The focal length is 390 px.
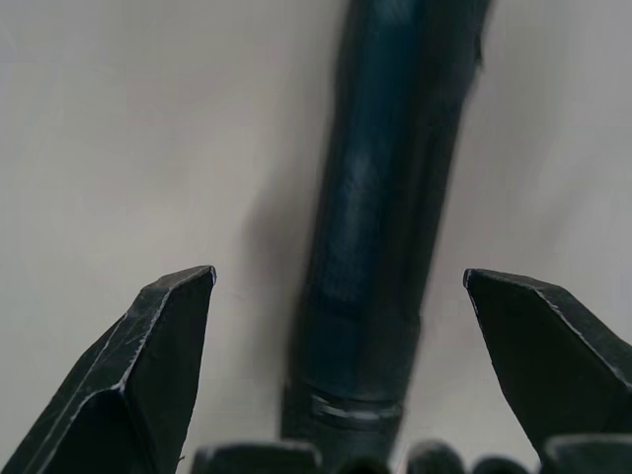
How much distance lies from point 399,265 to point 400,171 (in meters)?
0.021

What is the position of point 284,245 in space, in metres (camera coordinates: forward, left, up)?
(0.111, 0.009, -0.003)

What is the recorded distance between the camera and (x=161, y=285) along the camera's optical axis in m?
0.077

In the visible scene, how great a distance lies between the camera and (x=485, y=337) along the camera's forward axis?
9.4 cm

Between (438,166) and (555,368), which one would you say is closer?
(555,368)

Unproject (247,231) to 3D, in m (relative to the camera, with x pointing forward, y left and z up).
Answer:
(0.110, 0.019, 0.001)

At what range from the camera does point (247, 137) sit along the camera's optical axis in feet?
0.341

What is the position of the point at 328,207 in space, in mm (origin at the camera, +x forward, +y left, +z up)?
(90, -3, 6)

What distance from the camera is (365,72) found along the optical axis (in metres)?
0.084

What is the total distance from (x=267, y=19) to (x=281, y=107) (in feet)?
0.071

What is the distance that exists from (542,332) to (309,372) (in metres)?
0.053

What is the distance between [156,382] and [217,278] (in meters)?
0.047

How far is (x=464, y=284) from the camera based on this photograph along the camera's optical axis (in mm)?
105

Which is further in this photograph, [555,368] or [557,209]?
[557,209]

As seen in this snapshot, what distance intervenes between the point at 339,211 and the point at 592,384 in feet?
0.183

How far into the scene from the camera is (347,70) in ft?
0.291

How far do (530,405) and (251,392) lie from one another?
72mm

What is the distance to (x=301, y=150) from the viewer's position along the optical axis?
4.18 inches

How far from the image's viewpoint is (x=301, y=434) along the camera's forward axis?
100mm

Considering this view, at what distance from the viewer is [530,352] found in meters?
0.076

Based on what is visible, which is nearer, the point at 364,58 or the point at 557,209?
the point at 364,58
